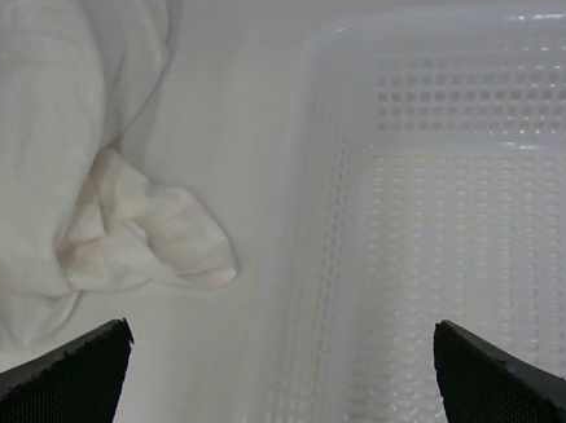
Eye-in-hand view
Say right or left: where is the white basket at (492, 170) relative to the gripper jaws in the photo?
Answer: right
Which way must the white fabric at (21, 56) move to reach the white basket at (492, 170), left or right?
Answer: right
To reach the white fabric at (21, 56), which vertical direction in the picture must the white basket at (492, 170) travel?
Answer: up
